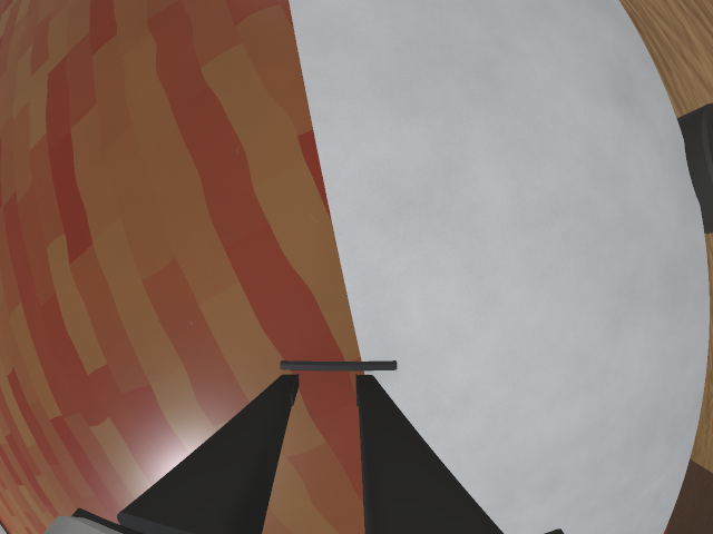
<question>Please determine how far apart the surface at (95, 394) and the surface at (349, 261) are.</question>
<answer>The distance is about 169 mm.</answer>
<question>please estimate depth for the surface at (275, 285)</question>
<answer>Looks like 134 mm.</answer>
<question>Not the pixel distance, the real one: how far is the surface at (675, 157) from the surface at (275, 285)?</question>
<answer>Roughly 243 mm in a straight line.</answer>
